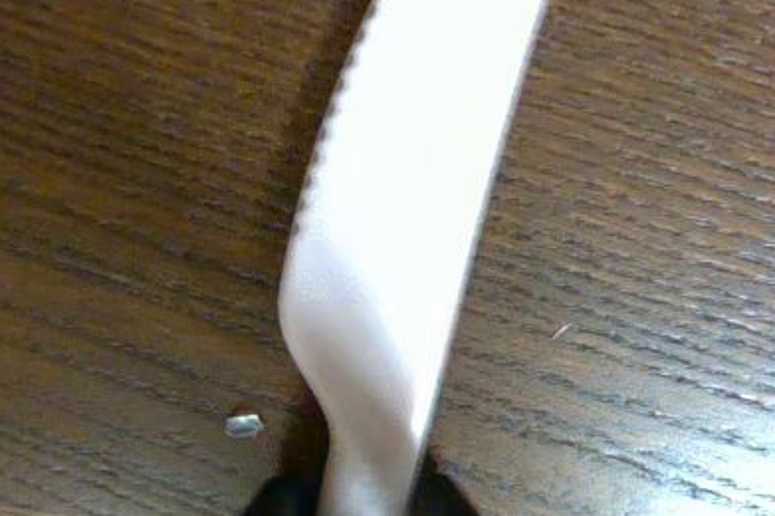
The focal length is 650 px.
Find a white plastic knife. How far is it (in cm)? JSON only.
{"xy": [409, 149], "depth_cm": 7.8}
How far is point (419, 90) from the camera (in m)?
0.08
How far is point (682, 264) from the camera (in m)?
0.09
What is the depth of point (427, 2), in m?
0.07
